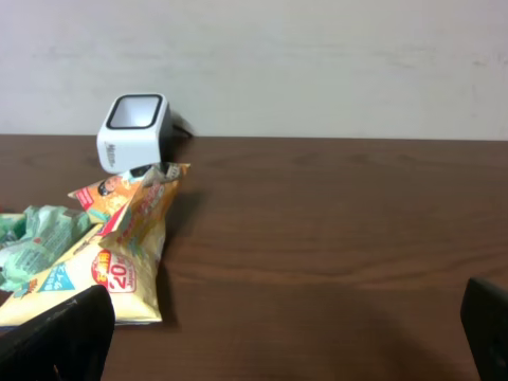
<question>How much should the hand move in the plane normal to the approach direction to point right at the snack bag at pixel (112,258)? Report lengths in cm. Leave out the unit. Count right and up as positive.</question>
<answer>[-13, -9]</answer>
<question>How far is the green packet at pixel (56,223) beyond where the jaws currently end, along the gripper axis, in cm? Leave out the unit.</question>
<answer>23</answer>
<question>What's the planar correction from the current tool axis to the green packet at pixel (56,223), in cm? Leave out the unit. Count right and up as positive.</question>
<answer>[-23, -10]</answer>
